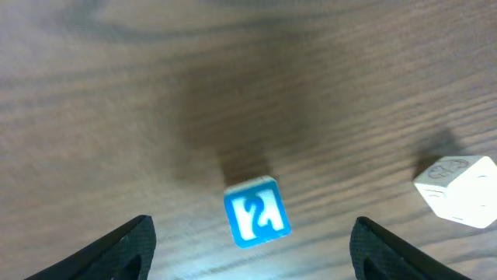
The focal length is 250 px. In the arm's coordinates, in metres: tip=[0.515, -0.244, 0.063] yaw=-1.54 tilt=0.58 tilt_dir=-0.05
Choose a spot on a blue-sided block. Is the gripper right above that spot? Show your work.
Blue-sided block: pixel (259, 222)
Where the gripper would land: (244, 213)
Error right in the picture ≈ 0.008 m
Error up in the picture ≈ -0.004 m
Picture right, in the arm's axes = (cos(yaw), sin(yaw)) = (cos(-1.54), sin(-1.54)) = (0.031, -1.000)
Picture up, in the arm's axes = (-sin(yaw), cos(yaw)) = (1.000, 0.031)
Move = error right · picture right + error up · picture up = 0.008 · (0.031, -1.000) + (-0.004) · (1.000, 0.031) = (-0.004, -0.008) m
New position = tip + move = (0.515, -0.244) + (-0.004, -0.008) = (0.511, -0.252) m
Length of the move = √((-0.004)² + (-0.008)²) = 0.009 m
Lined up (within 0.02 m)? 0.009 < 0.02, so yes
